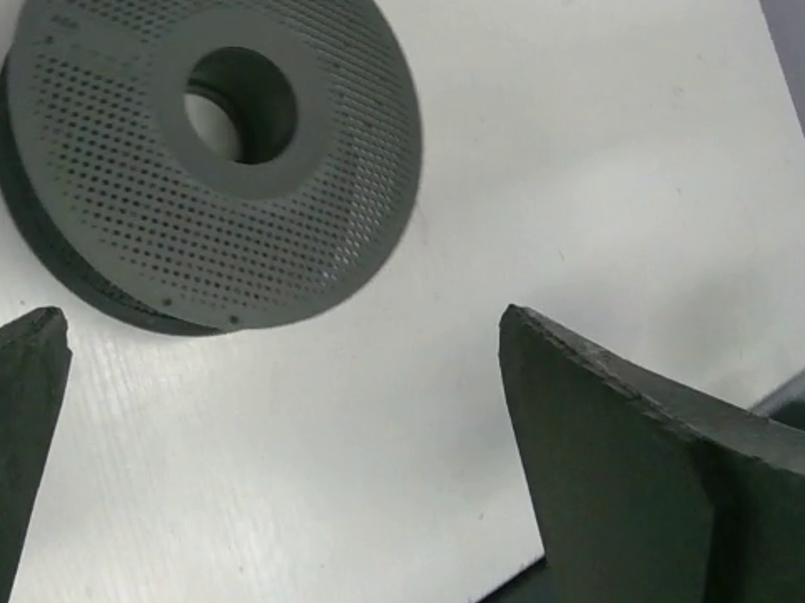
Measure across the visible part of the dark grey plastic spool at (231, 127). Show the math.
Physical size ≈ 19.6 cm
Endpoints: (6, 61), (418, 183)
Size in pixels = √((418 − 6)² + (183 − 61)²) = 430 px
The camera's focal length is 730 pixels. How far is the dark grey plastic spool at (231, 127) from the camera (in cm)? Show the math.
Distance = focal length × physical size ÷ size in pixels = 730 × 19.6 ÷ 430 = 33.3 cm
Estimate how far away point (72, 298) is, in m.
0.337
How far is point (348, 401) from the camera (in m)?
0.398
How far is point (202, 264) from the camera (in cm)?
30.0
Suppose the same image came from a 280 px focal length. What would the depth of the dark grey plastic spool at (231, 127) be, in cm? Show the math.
Distance = focal length × physical size ÷ size in pixels = 280 × 19.6 ÷ 430 = 12.8 cm
